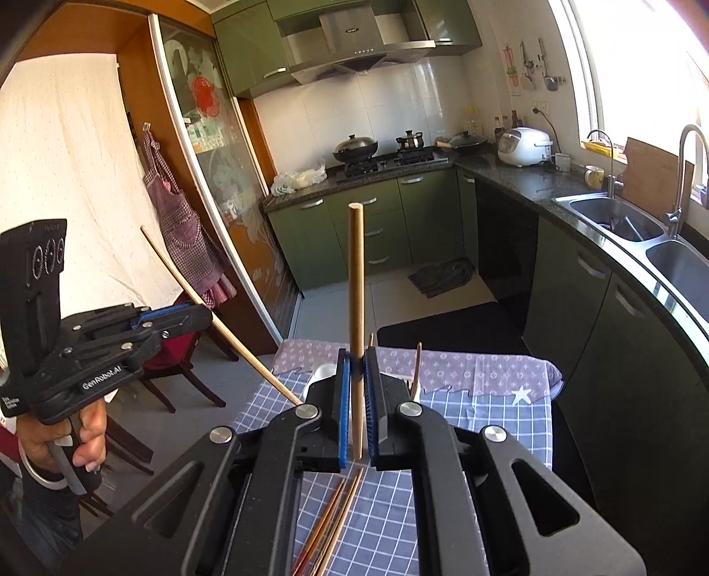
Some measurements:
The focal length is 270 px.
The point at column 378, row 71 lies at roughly 1.55 m from the camera.
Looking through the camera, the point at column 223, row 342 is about 1.65 m away.
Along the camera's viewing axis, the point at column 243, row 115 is 1.52 m out.
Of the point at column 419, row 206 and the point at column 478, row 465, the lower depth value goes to the point at column 478, row 465.
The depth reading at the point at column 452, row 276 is 1.83 m.
